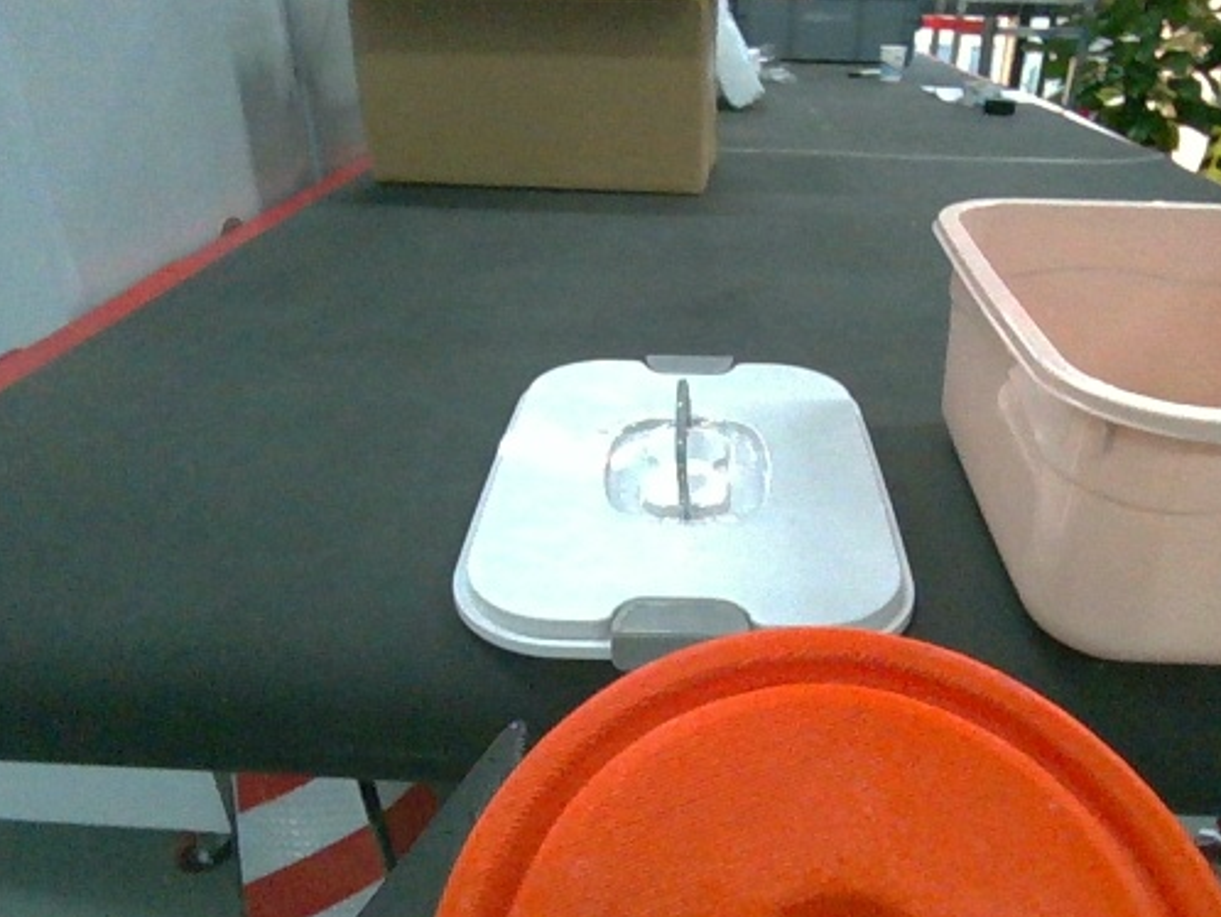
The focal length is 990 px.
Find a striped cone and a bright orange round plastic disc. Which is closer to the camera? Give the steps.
Striped cone: pixel (310, 854), depth ≈ 87.8 cm
Bright orange round plastic disc: pixel (817, 866), depth ≈ 6.7 cm
Comparison: 6.7 < 87.8
Closer: bright orange round plastic disc
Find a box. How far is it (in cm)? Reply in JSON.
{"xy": [1200, 449], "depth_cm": 38.2}
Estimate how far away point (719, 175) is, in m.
1.463
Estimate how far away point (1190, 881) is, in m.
0.065
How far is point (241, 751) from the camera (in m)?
0.498
